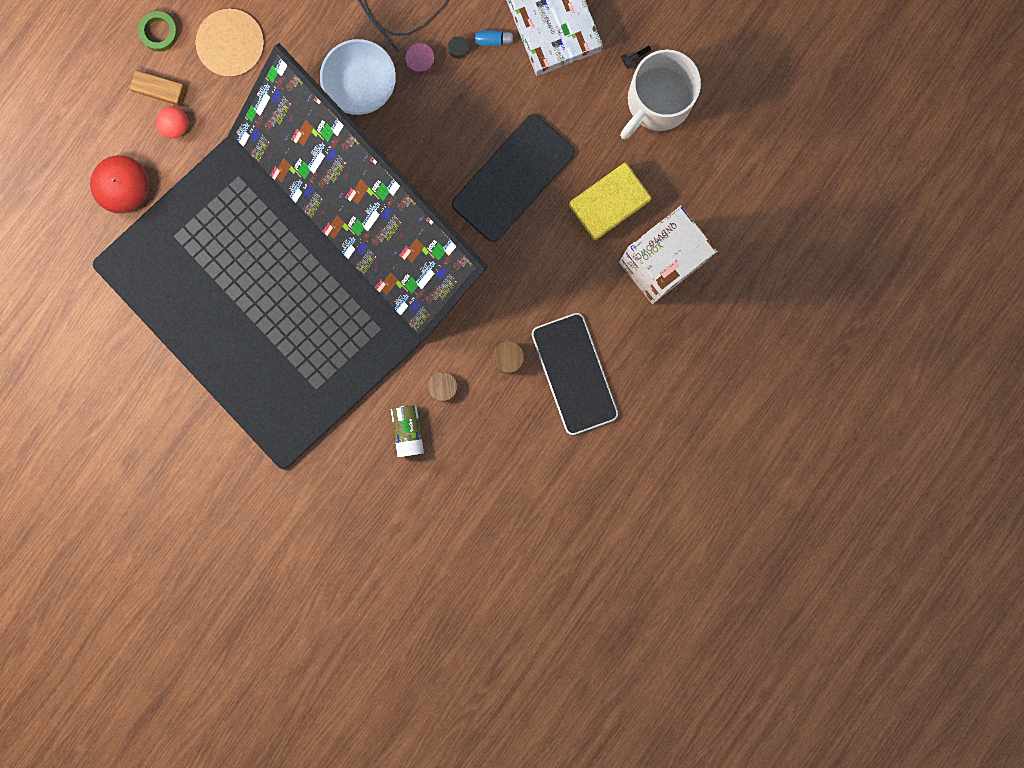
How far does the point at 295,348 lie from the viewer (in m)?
2.474

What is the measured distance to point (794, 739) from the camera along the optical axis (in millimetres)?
2473

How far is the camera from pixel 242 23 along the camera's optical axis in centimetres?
249.3

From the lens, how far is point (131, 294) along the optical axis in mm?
2476

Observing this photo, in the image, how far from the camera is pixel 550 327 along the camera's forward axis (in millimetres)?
2478

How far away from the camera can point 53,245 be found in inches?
98.03

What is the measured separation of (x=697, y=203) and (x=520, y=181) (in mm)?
225

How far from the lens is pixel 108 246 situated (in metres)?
2.480

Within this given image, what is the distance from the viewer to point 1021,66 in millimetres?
2495

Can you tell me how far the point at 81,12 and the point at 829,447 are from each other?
1.090 m

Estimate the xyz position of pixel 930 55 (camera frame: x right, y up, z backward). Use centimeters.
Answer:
(52.8, 41.4, -249.6)

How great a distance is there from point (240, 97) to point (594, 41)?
1.480 feet

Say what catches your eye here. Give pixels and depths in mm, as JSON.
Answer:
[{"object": "cylinder", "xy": [508, 357], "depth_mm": 2450}, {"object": "block", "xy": [157, 87], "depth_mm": 2473}]

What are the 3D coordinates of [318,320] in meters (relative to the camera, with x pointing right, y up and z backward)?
(-0.242, 0.079, -2.474)

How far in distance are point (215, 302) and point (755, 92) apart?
0.728 m
